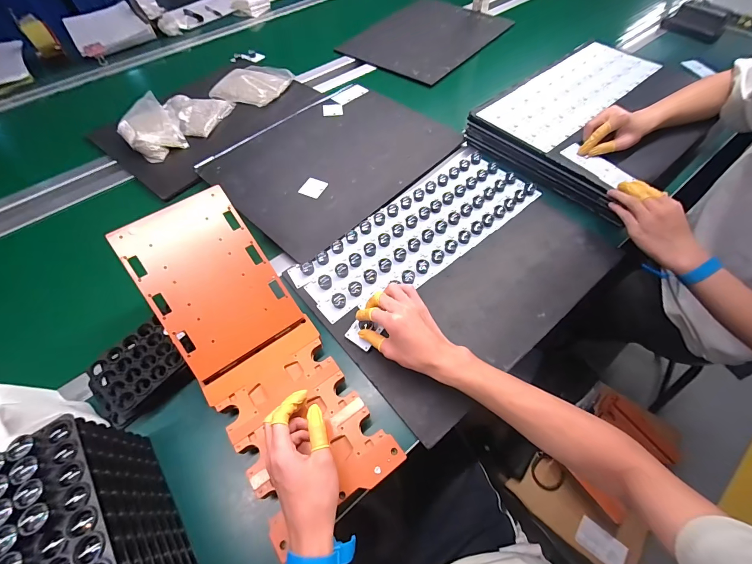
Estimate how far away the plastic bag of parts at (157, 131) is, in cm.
78.7
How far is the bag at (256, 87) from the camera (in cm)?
89.0
